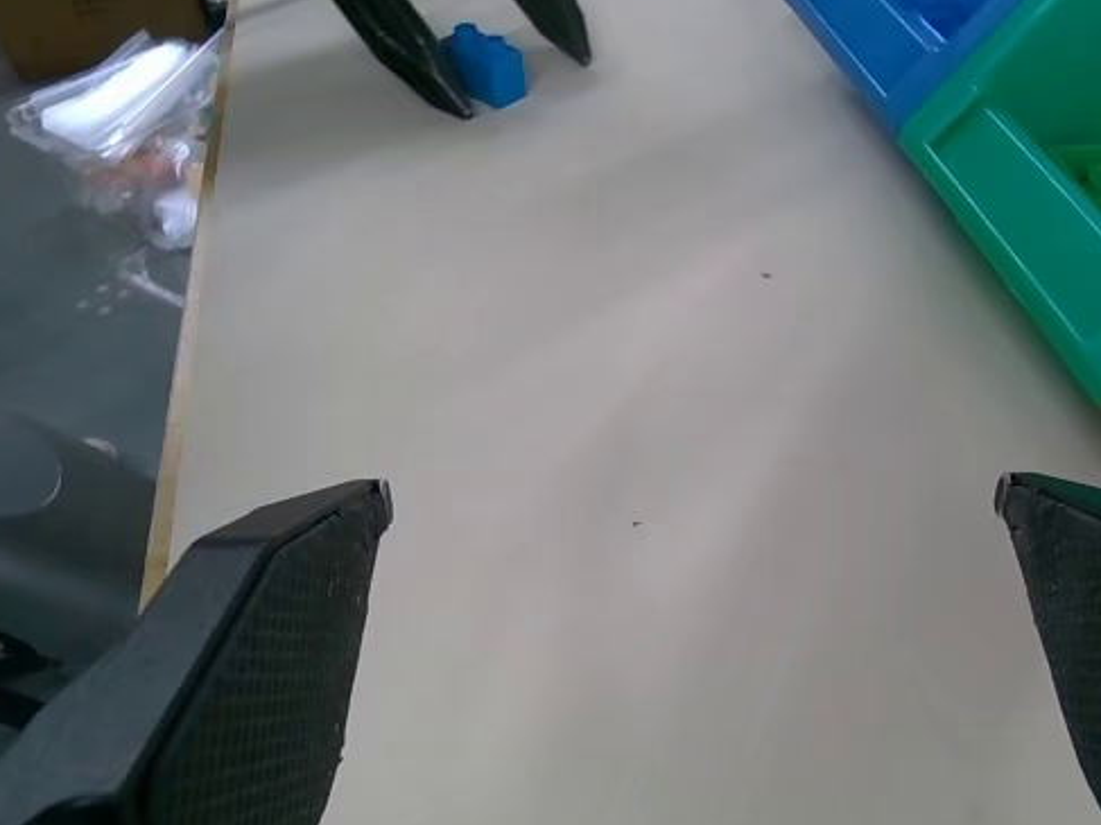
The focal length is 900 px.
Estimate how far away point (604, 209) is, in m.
0.318
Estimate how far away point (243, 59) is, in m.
0.382
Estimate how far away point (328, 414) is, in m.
0.252
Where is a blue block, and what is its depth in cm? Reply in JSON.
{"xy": [491, 71], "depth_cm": 33.7}
